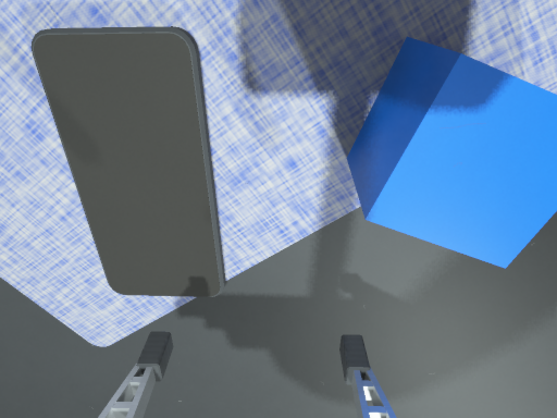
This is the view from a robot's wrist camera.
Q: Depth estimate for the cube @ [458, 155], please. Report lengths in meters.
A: 0.109
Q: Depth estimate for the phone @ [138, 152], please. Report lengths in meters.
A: 0.165
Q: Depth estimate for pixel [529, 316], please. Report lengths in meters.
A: 0.216
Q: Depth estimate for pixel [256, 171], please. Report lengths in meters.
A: 0.175
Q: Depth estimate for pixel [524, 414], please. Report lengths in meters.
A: 0.264
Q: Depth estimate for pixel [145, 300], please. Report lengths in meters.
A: 0.223
